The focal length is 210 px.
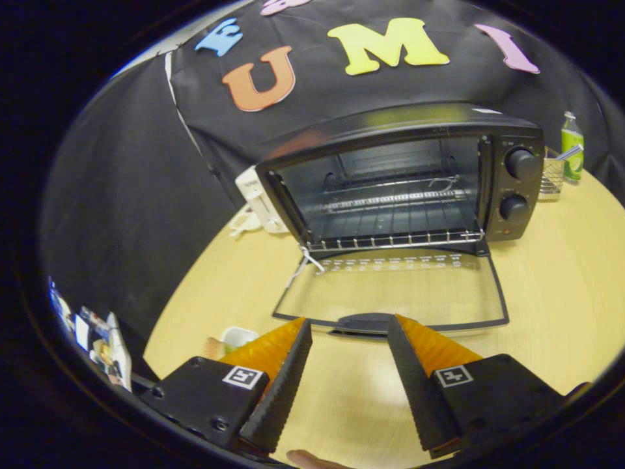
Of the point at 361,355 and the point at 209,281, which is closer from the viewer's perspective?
the point at 361,355

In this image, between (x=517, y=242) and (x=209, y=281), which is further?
(x=209, y=281)

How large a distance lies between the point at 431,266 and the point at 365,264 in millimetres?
98

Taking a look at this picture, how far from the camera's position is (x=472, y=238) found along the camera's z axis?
0.674 feet

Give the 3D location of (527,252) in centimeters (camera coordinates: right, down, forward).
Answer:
(28.8, 2.5, 17.7)

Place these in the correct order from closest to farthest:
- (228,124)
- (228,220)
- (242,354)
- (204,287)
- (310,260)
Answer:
1. (242,354)
2. (310,260)
3. (204,287)
4. (228,124)
5. (228,220)

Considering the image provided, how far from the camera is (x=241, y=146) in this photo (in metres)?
0.788

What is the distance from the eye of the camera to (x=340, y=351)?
201mm

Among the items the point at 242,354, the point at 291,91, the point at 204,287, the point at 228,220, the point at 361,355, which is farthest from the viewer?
the point at 228,220

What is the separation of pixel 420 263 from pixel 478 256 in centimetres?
8.3

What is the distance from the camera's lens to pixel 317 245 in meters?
0.313

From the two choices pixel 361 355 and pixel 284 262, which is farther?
pixel 284 262

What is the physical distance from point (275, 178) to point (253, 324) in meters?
0.238

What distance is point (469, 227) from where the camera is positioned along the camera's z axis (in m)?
0.213

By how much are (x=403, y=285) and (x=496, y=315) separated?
0.126 m

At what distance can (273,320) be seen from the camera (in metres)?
0.283

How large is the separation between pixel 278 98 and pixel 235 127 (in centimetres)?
23.4

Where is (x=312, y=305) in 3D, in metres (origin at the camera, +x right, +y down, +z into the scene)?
(-0.002, 0.110, 0.279)

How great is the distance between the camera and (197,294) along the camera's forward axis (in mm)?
428

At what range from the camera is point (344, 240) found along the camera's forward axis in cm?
29.2

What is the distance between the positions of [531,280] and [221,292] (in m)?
0.518

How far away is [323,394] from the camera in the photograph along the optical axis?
16.0 cm

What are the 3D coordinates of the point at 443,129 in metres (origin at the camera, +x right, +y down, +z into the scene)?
(0.114, -0.114, 0.146)
